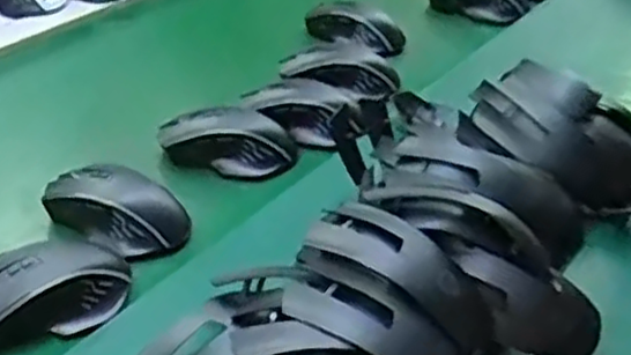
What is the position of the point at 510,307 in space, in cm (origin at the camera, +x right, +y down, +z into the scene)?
(11.5, 7.7, 50.0)

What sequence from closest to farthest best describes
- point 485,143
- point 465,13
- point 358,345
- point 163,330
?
1. point 358,345
2. point 163,330
3. point 485,143
4. point 465,13

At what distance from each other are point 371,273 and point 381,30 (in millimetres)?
502

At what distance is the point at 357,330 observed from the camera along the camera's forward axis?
451 mm

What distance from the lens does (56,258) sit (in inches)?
20.55

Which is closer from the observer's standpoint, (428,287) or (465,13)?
(428,287)

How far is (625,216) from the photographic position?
647mm

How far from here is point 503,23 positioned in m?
1.013

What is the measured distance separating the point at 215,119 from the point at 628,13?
590 mm

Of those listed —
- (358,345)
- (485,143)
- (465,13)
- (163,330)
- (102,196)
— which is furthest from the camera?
(465,13)

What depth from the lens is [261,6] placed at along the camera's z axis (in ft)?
5.736

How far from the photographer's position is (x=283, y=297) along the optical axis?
0.473 metres

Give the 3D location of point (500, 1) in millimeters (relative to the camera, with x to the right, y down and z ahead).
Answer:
(225, -215, 1009)

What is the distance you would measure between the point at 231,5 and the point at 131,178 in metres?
1.158

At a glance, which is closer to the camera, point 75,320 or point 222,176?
point 75,320

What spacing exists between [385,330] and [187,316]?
12.9 cm

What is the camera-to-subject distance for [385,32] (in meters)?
0.921

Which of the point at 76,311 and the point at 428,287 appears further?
the point at 76,311

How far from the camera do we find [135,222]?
1.902 ft

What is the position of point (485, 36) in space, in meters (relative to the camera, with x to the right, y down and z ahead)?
(0.212, -0.177, 1.037)

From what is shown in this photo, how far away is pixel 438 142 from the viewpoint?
588mm

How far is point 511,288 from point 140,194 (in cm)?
26.7

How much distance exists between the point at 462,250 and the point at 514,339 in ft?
0.195
